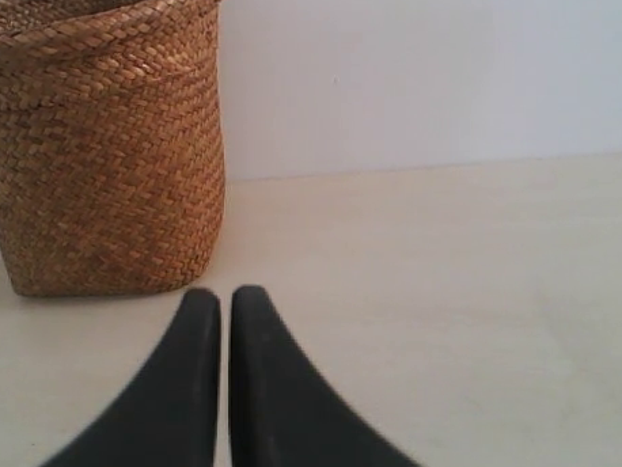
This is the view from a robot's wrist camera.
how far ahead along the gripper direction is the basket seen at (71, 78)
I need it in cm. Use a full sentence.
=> The remaining forward travel before the fingers are even with the basket seen at (71, 78) is 33.8 centimetres.
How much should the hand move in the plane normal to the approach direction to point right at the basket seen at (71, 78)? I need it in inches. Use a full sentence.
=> To line the gripper up with the basket seen at (71, 78) in its own frame, it should move 4.0 inches to the left and 1.4 inches down.
